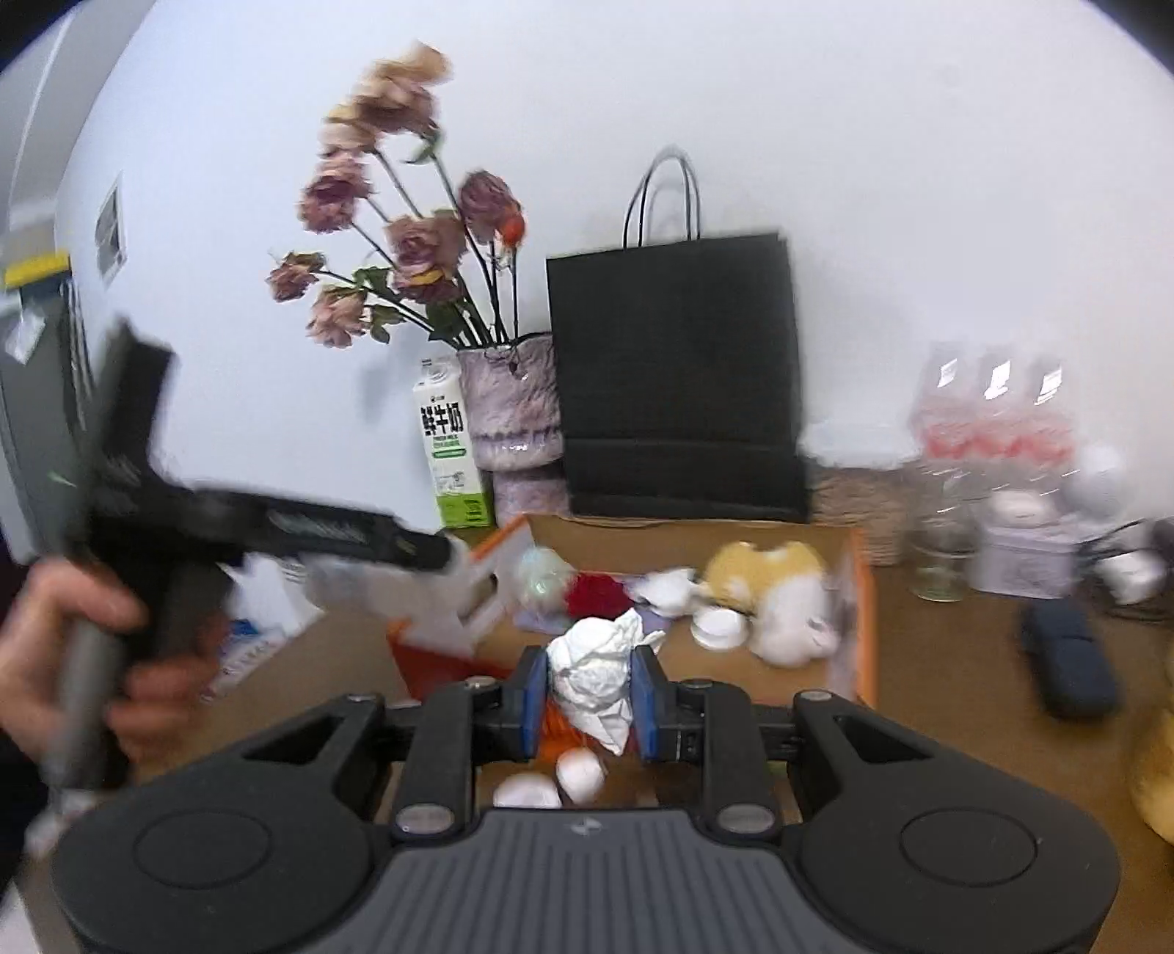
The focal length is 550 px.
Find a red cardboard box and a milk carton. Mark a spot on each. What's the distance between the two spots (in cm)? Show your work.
Red cardboard box: pixel (863, 588), depth ~ 34.5 cm
Milk carton: pixel (448, 456), depth ~ 68.5 cm
Gap in the image plane ~ 39.5 cm
Depth gap = 68.5 - 34.5 = 34.0 cm
Total distance = sqrt(gap in the image plane**2 + depth gap**2) = sqrt(39.5**2 + 34.0**2) = 52.1 cm
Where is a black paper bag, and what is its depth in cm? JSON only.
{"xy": [676, 382], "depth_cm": 50.0}
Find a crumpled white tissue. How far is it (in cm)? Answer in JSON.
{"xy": [599, 679], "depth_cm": 13.0}
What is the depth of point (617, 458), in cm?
56.3
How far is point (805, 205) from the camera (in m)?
0.455
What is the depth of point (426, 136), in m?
0.350
